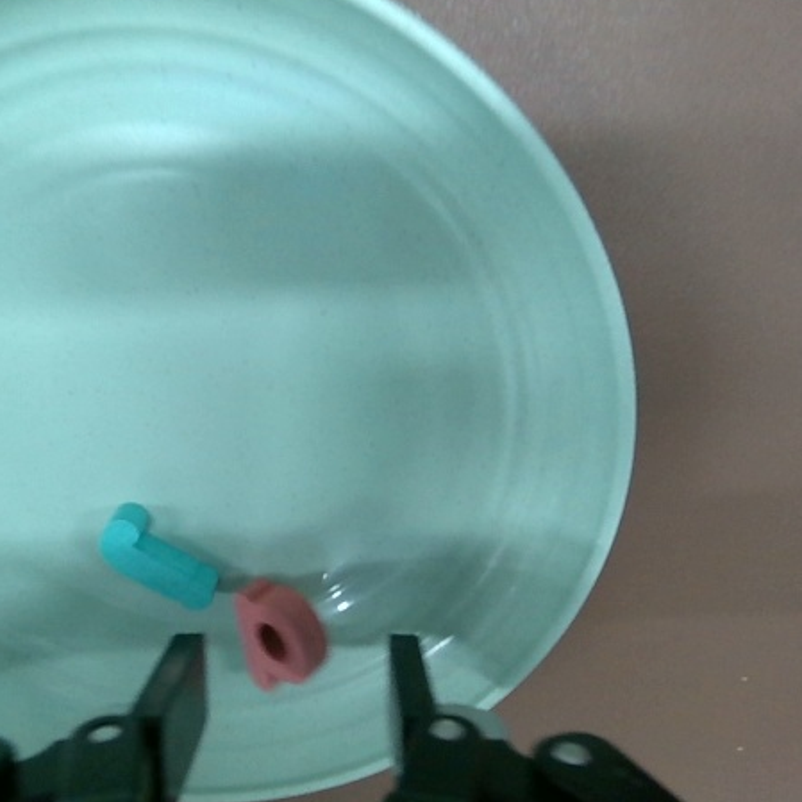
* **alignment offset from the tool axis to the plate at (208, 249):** Left: 0.7 inches / up: 3.8 inches
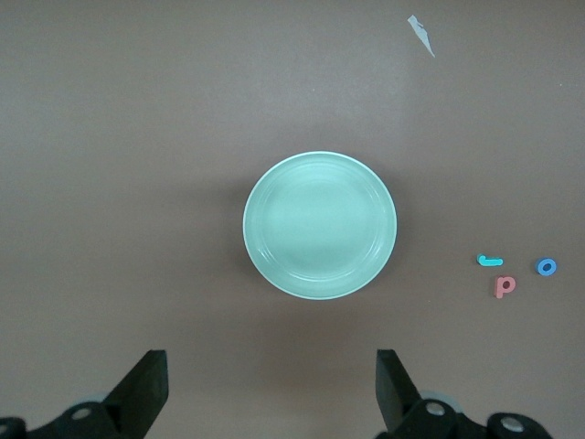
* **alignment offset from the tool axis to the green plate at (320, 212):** Right: 1.7 inches / up: 1.9 inches
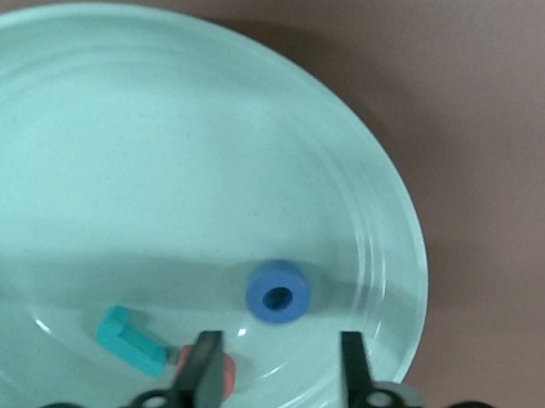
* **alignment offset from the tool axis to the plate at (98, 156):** Left: 2.5 inches / up: 2.6 inches
